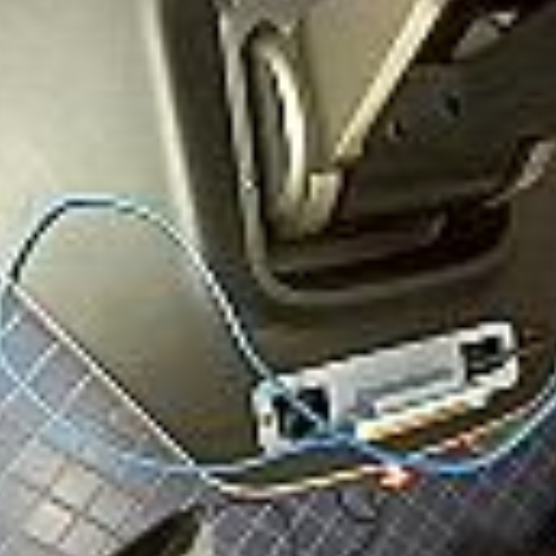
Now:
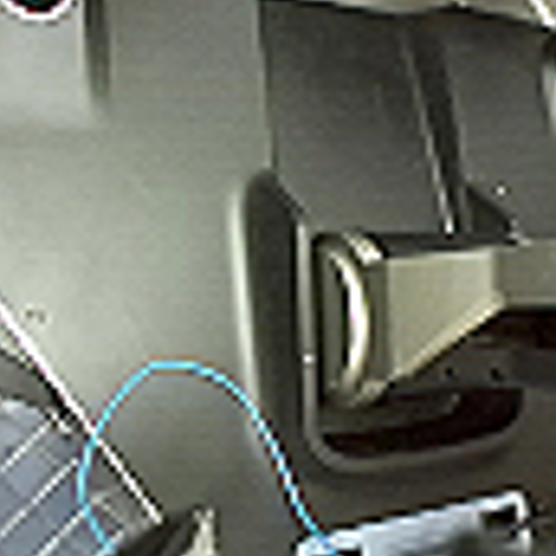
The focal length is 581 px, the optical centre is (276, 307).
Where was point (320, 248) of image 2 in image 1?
[252, 48]
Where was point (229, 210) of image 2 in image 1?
[143, 8]
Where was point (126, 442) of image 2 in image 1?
[45, 289]
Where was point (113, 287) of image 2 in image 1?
[7, 112]
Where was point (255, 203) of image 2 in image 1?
out of view
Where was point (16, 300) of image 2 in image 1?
out of view
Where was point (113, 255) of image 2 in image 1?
[2, 72]
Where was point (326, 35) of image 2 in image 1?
out of view
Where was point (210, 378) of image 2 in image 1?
[137, 213]
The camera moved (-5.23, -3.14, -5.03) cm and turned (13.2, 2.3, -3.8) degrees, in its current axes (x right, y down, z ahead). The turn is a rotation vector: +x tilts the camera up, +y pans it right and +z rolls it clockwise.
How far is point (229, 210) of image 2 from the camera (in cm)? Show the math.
Match in image 1: (143, 8)
Lens distortion: small
Corrected for the turn = (143, 8) rotated by (-13.2, -2.3, 3.8) degrees = (145, 152)
Parallax in x = 145 - 229 = -84 px
Pixels from centre = 145 - 276 = -131 px
Depth = (focal length * move right - pixels from centre * move ahead) / parallax = (581 * (-5.23) - (-131) * (-5.03)) / (-84) = (-3038.63 - 658.93) / (-84) = -3697.56 / (-84) = 44.0 cm
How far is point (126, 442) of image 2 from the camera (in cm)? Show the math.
Match in image 1: (45, 289)
Lens distortion: small
Corrected for the turn = (45, 289) rotated by (-13.2, -2.3, 3.8) degrees = (11, 408)
Parallax in x = 11 - 126 = -115 px
Pixels from centre = 11 - 276 = -265 px
Depth = (focal length * move right - pixels from centre * move ahead) / parallax = (581 * (-5.23) - (-265) * (-5.03)) / (-115) = (-3038.63 - 1332.95) / (-115) = -4371.58 / (-115) = 38.0 cm
